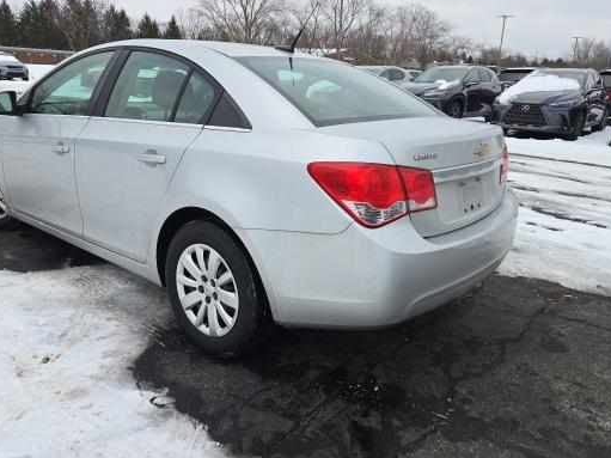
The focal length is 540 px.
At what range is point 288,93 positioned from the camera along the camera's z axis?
8.84 feet

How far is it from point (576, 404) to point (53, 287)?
3.09 meters

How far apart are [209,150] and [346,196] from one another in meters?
0.78

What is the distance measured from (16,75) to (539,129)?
1067 inches

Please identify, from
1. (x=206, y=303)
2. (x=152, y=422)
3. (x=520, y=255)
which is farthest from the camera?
(x=520, y=255)

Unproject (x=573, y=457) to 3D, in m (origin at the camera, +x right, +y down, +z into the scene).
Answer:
(1.08, 0.92, 2.22)

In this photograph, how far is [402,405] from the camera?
250 centimetres

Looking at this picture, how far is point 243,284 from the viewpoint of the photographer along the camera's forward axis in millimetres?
2553

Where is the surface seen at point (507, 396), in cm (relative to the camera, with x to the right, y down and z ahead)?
(96, 79, 261)

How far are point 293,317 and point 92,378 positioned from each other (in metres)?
1.01

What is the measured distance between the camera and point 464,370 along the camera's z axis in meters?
2.81

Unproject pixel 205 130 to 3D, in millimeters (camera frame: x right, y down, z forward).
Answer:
(-506, -495, 2712)

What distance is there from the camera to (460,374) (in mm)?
2765

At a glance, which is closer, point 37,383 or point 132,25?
point 37,383

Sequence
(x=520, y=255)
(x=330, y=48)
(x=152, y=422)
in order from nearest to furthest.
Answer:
(x=152, y=422) → (x=520, y=255) → (x=330, y=48)

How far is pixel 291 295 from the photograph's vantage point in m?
2.43

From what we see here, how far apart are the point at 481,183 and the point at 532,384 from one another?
3.37ft

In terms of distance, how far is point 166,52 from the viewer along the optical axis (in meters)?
3.09

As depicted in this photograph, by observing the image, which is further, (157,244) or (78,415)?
(157,244)

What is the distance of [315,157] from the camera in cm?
229

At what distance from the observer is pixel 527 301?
11.9 feet

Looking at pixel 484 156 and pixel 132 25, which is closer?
pixel 484 156

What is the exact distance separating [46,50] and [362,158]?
57.0 m
